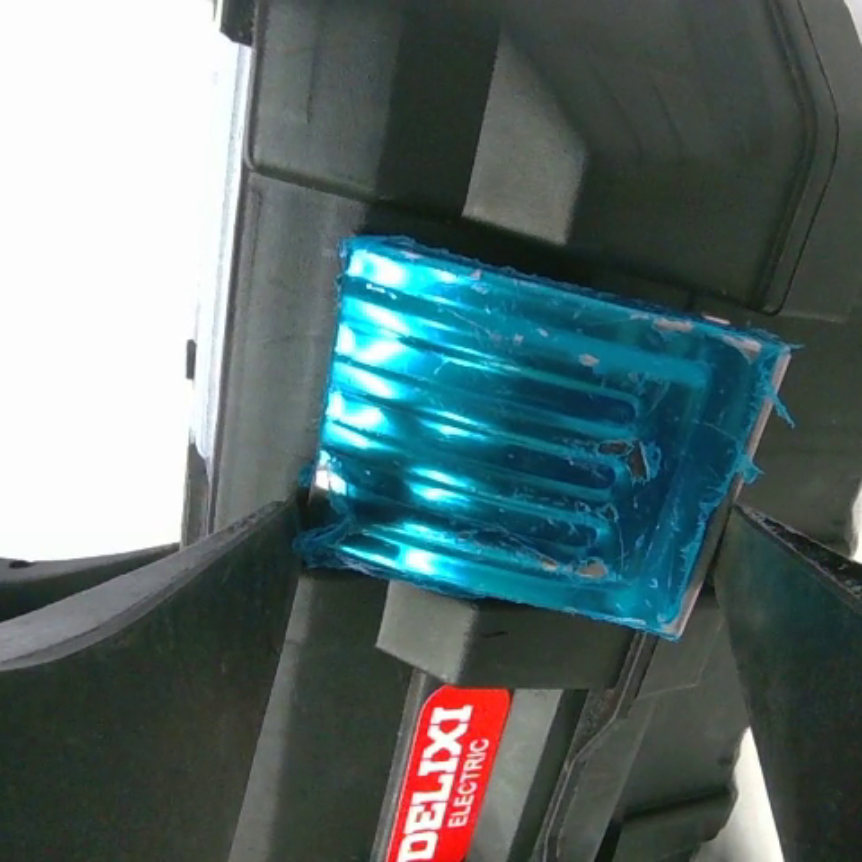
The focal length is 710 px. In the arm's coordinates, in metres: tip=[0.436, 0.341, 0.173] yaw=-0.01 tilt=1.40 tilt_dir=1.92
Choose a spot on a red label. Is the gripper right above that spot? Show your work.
Red label: pixel (460, 719)
Where the gripper would land: (498, 507)
Error right in the picture ≈ -0.089 m
Error up in the picture ≈ -0.053 m
Picture right, in the arm's axes = (cos(yaw), sin(yaw)) = (cos(-0.01), sin(-0.01)) = (1.000, -0.010)
Picture up, in the arm's axes = (-sin(yaw), cos(yaw)) = (0.010, 1.000)
Move = error right × picture right + error up × picture up = -0.089 × (1.000, -0.010) + (-0.053) × (0.010, 1.000) = (-0.090, -0.052) m
New position = tip + move = (0.436, 0.341) + (-0.090, -0.052) = (0.346, 0.289) m
Distance to move = √((-0.090)² + (-0.052)²) = 0.104 m
Lined up (within 0.02 m)? 0.104 ≥ 0.02, so no
